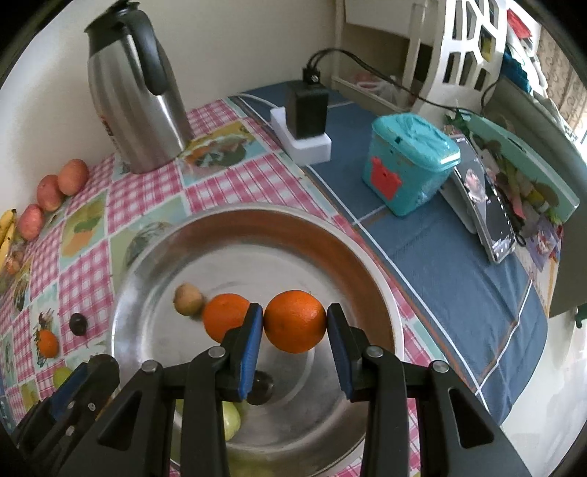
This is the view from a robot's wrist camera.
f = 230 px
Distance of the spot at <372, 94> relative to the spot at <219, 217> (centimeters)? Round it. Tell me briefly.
As the crow flies, the spot at <219, 217> to the spot at <372, 94> is 42 centimetres.

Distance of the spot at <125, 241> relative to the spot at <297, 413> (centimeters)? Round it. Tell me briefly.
As the crow flies, the spot at <297, 413> to the spot at <125, 241> is 26 centimetres.

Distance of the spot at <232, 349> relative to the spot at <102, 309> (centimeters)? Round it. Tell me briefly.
As the crow flies, the spot at <102, 309> to the spot at <232, 349> is 21 centimetres.

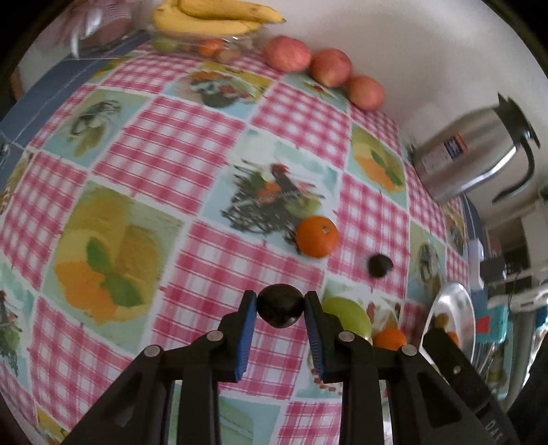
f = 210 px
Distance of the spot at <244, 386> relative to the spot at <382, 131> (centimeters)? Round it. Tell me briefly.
As the crow flies, the spot at <382, 131> to the spot at <244, 386> is 42 centimetres.

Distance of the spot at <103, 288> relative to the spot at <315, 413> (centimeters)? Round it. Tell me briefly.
As the crow flies, the spot at <315, 413> to the spot at <103, 288> is 21 centimetres.

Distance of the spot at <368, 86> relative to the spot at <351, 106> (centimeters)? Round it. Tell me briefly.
As the crow flies, the spot at <351, 106> to the spot at <368, 86> is 5 centimetres.

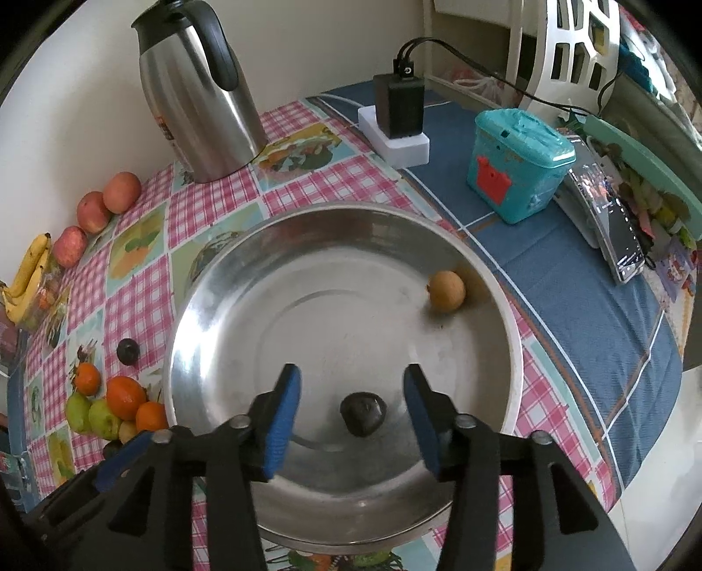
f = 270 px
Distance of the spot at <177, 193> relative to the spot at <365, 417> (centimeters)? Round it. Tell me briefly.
As the crow flies, the spot at <365, 417> to the spot at <177, 193> is 37 centimetres.

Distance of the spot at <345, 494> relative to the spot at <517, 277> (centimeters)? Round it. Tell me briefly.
As the crow flies, the spot at <517, 277> to the spot at <345, 494> is 21 centimetres.

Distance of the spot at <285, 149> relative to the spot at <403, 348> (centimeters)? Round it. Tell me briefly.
As the crow flies, the spot at <403, 348> to the spot at <285, 149> is 29 centimetres.

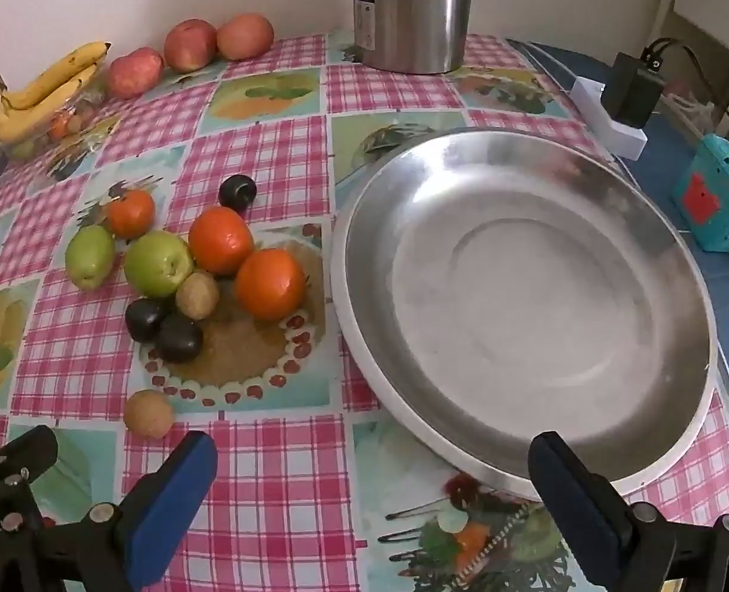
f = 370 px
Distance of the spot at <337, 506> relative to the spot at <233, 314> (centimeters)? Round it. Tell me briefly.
As the crow flies, the spot at <233, 314> to the spot at <337, 506> is 12 centimetres.

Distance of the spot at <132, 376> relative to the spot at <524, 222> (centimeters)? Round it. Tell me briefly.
As the crow flies, the spot at <524, 222> to the spot at <132, 376> is 26 centimetres.

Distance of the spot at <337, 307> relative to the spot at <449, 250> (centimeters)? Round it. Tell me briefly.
As the crow flies, the spot at <449, 250> to the spot at <337, 307> is 9 centimetres.

